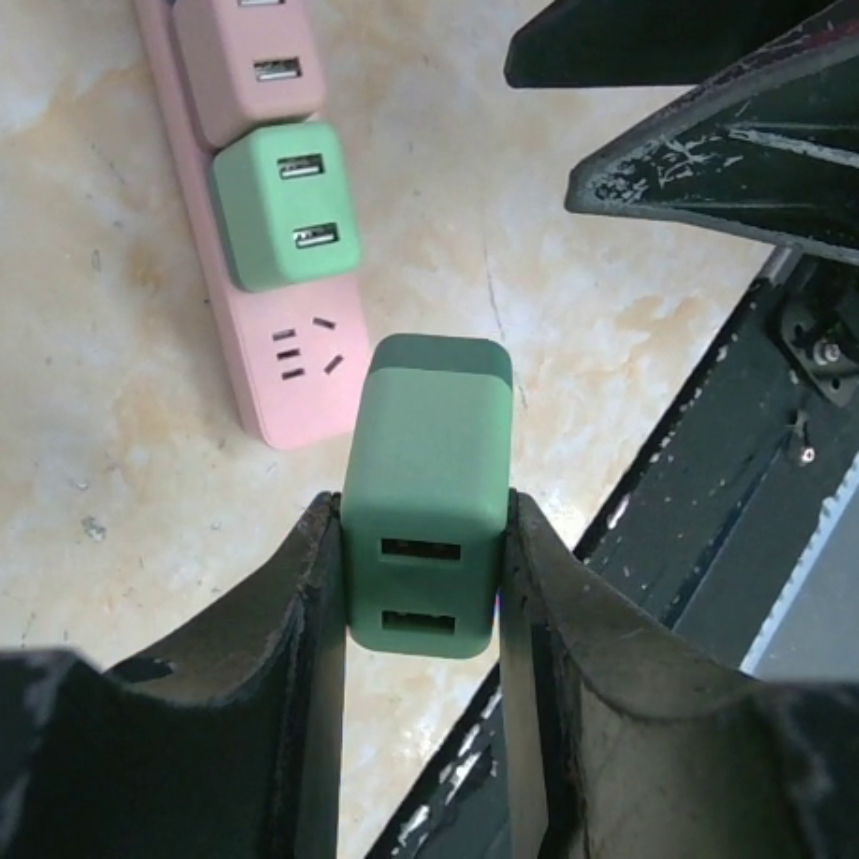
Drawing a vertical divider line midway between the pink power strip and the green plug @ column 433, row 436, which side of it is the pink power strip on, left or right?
Left
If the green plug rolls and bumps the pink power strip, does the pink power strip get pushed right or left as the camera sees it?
Left
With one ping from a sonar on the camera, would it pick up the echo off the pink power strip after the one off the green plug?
Yes
